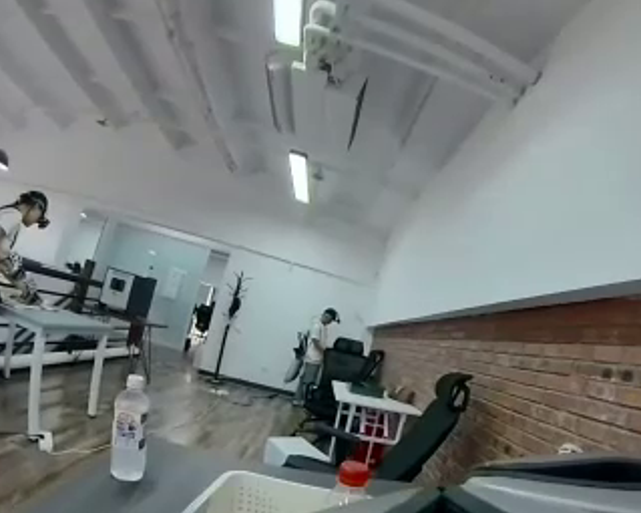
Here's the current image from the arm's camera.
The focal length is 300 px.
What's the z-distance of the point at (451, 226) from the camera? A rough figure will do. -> 7 ft
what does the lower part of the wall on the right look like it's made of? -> it looks like it's made of brick.
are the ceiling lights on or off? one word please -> on
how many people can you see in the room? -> there are two people in view.
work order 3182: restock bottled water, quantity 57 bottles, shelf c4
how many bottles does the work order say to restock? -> it says to restock 57 bottles.
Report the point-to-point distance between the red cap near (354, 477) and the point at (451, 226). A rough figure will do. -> 7 ft
